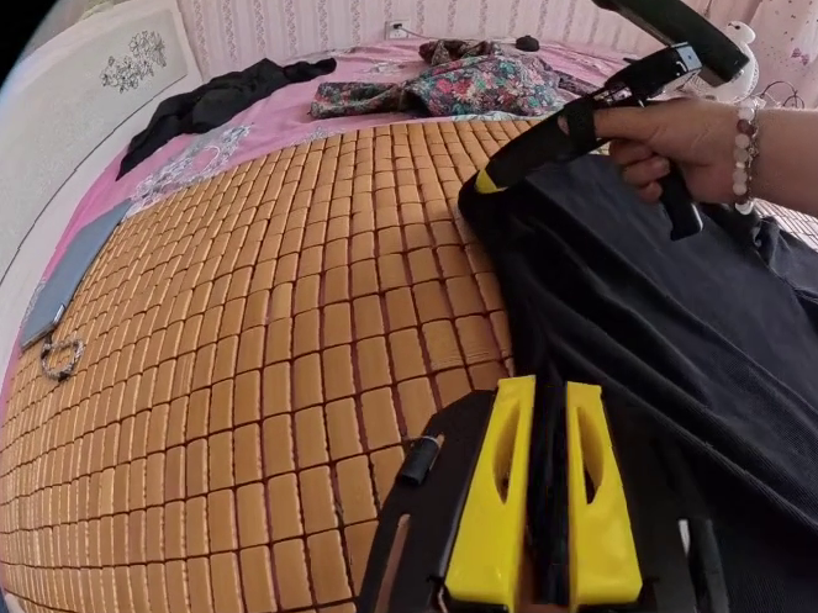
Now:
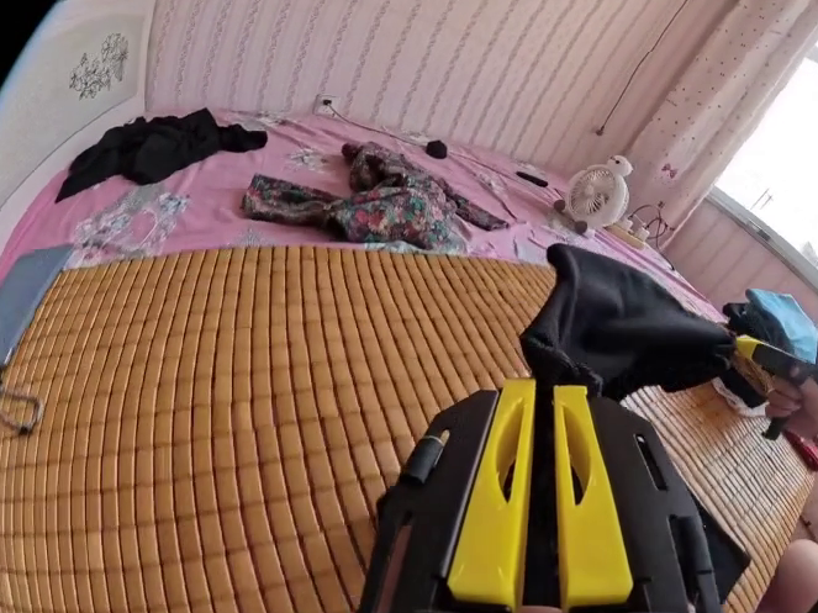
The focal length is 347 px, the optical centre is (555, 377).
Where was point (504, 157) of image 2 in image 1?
[604, 48]
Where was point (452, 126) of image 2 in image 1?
[539, 24]
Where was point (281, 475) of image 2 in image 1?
[321, 370]
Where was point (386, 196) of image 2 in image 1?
[471, 64]
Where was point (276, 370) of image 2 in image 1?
[333, 243]
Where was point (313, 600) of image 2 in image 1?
[341, 557]
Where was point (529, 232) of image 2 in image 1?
hidden
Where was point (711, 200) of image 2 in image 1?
out of view
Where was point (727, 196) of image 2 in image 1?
out of view
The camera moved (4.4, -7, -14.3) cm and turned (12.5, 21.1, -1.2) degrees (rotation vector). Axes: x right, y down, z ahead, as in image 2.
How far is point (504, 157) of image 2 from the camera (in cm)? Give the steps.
Same point in image 1: (604, 48)
Lens distortion: too large to triangulate
Estimated depth ≈ 165.8 cm
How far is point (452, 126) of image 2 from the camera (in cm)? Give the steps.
Same point in image 1: (539, 24)
Lens distortion: too large to triangulate
Estimated depth ≈ 145.6 cm
